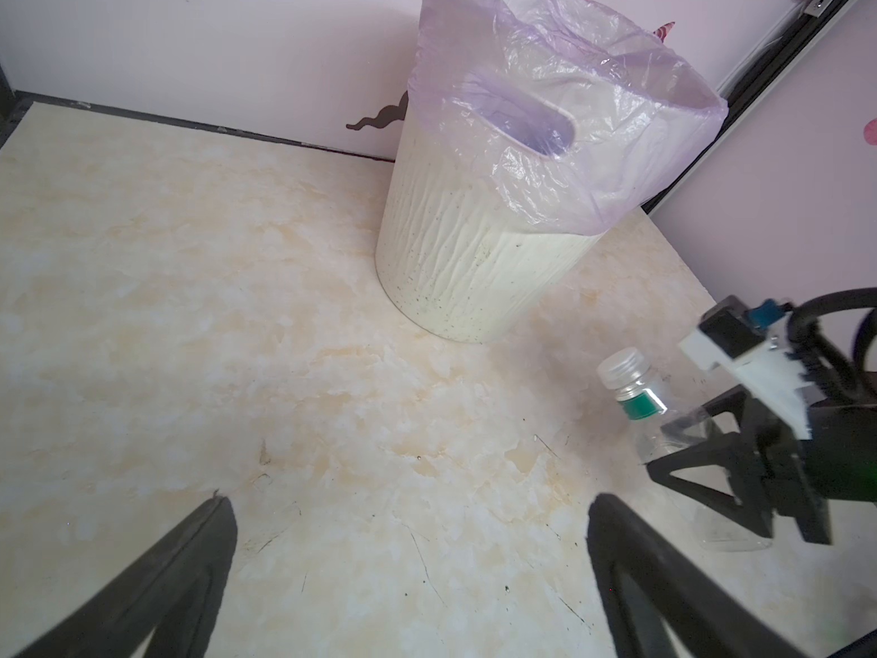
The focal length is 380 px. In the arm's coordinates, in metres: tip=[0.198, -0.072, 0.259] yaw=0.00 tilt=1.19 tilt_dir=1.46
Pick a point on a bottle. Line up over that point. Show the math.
Bottle: pixel (669, 425)
Where the gripper would land: (313, 608)
Gap right in the image: about 0.286 m
Gap up in the image: about 0.117 m
Image right, in the arm's axes = (cos(yaw), sin(yaw)) = (cos(0.00), sin(0.00)) = (1.000, 0.000)
Image up, in the arm's axes = (-sin(yaw), cos(yaw)) = (0.000, 1.000)
Move = gap right * image right + gap up * image up = 0.286 * (1.000, 0.000) + 0.117 * (0.000, 1.000) = (0.286, 0.117) m
Target = tip + move = (0.198, -0.072) + (0.286, 0.117) = (0.484, 0.045) m
Distance to move = sqrt(0.286^2 + 0.117^2) = 0.309 m
Already lined up (within 0.02 m)? 0.309 >= 0.02, so no
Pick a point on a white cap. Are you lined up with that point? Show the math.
White cap: pixel (624, 366)
Where the gripper would land: (313, 608)
Gap right in the image: about 0.234 m
Gap up in the image: about 0.151 m
Image right, in the arm's axes = (cos(yaw), sin(yaw)) = (cos(0.00), sin(0.00)) = (1.000, 0.000)
Image up, in the arm's axes = (-sin(yaw), cos(yaw)) = (0.000, 1.000)
Move = gap right * image right + gap up * image up = 0.234 * (1.000, 0.000) + 0.151 * (0.000, 1.000) = (0.234, 0.151) m
Target = tip + move = (0.198, -0.072) + (0.234, 0.151) = (0.432, 0.079) m
Distance to move = sqrt(0.234^2 + 0.151^2) = 0.278 m
Lined up (within 0.02 m)? 0.278 >= 0.02, so no
